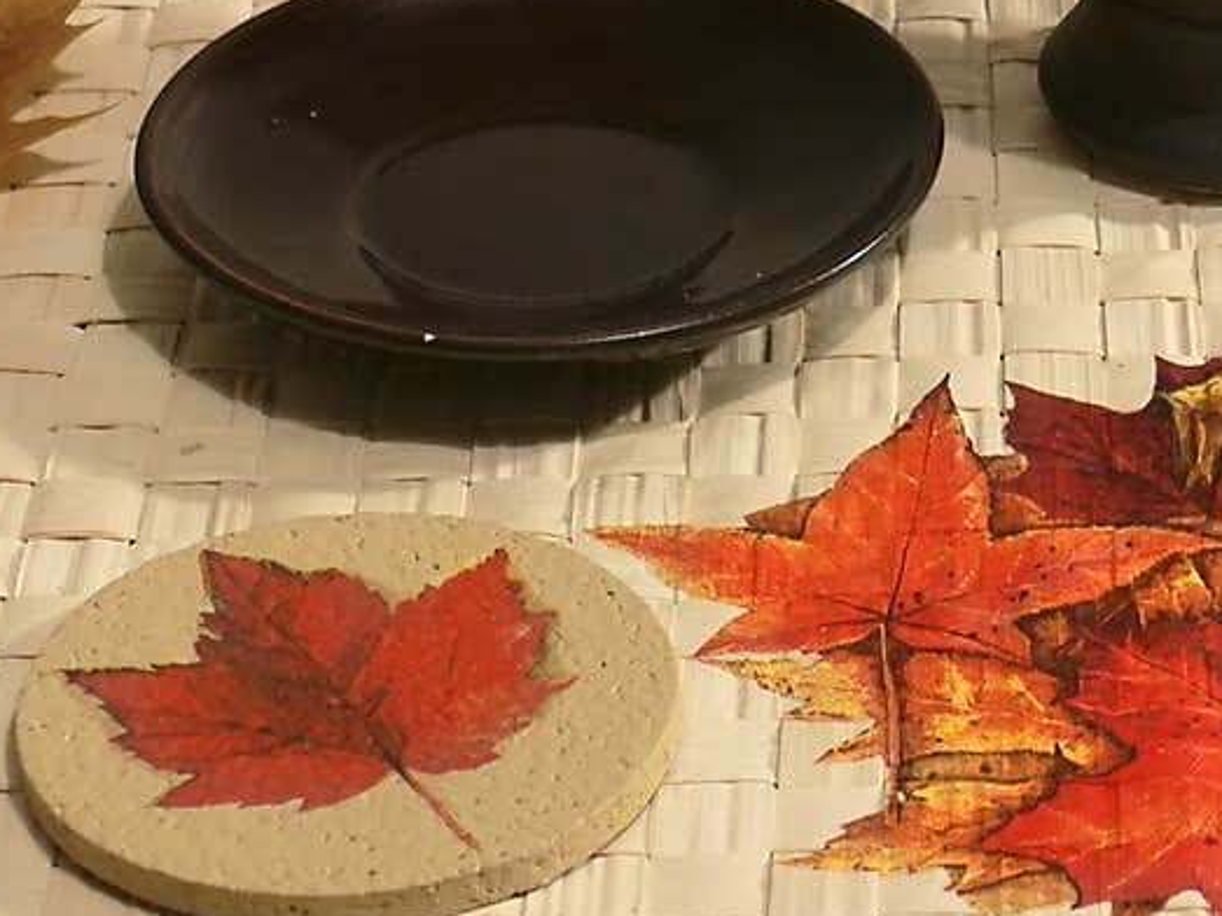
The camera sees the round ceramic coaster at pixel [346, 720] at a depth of 67.5cm.
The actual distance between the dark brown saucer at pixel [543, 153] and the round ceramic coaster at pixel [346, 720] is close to 13.1cm.
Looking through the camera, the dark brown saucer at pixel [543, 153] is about 77.9cm away.
